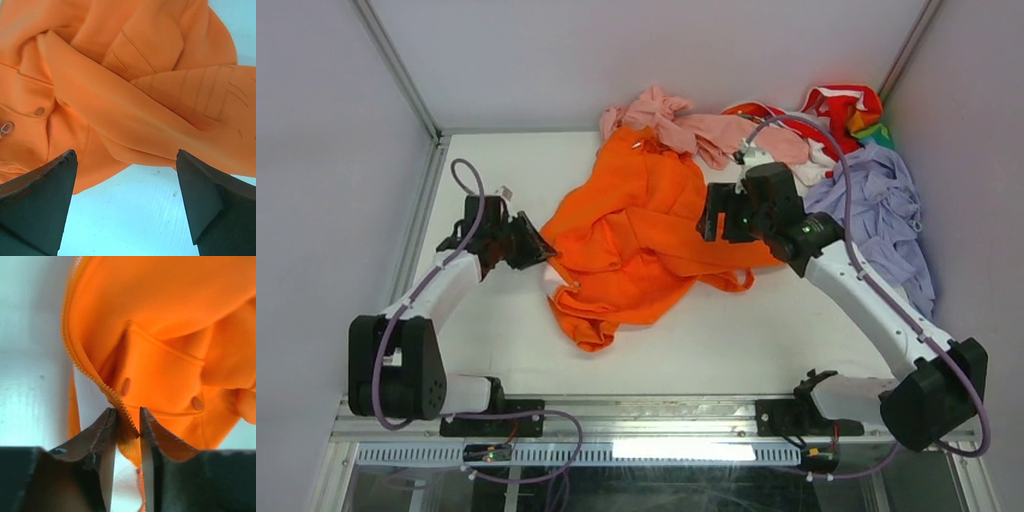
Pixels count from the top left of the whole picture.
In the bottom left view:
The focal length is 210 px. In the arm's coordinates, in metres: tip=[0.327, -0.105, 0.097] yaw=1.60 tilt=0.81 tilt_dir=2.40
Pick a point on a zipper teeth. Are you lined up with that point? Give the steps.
Zipper teeth: pixel (86, 370)
Going straight down, the gripper lands at: (81, 383)
Offset right in the picture: about -0.019 m, ignoring height (the point only appears right of the landing spot because of the viewpoint)
Offset up in the picture: about 0.029 m
Picture right, in the arm's axes = (cos(yaw), sin(yaw)) = (cos(1.60), sin(1.60)) = (-0.029, 1.000)
Picture up, in the arm's axes = (-sin(yaw), cos(yaw)) = (-1.000, -0.029)
Move = offset right * picture right + offset up * picture up = -0.019 * (-0.029, 1.000) + 0.029 * (-1.000, -0.029) = (-0.028, -0.020) m
Target = tip + move = (0.327, -0.105) + (-0.028, -0.020) = (0.299, -0.125) m
Distance to move = sqrt((-0.028)^2 + (-0.020)^2) = 0.034 m
Lined up (within 0.02 m)? 0.034 >= 0.02, so no
